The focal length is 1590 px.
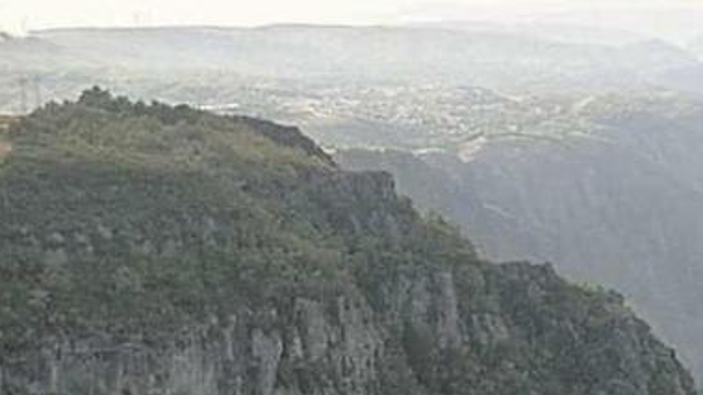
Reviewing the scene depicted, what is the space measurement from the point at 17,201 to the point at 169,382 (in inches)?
175

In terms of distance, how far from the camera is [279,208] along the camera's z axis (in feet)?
110

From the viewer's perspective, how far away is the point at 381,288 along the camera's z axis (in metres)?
31.5

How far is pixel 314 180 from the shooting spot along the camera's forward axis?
111ft

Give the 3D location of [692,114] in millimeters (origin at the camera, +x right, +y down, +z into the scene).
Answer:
(9577, -2343, 44632)

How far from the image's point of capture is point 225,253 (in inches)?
1206

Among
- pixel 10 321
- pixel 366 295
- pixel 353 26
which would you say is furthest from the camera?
pixel 353 26

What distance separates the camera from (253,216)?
32.0 m

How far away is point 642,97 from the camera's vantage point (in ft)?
151

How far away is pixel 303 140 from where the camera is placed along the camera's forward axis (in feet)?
120

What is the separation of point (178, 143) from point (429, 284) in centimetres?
649

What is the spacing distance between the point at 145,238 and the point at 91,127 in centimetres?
494

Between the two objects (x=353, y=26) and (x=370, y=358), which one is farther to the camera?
(x=353, y=26)

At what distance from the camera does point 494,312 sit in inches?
1179

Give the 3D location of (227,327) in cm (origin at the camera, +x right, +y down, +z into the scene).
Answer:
(-231, 241, 2945)

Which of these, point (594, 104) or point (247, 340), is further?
point (594, 104)

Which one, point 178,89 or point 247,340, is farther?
point 178,89

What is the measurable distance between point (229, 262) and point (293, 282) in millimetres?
1309

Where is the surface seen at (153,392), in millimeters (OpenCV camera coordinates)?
(-3447, 3382, 27498)

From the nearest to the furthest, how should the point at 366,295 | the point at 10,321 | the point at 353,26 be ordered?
1. the point at 10,321
2. the point at 366,295
3. the point at 353,26

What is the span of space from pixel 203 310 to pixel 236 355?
1135 millimetres

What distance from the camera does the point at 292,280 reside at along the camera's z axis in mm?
30529

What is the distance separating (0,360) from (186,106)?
37.0ft
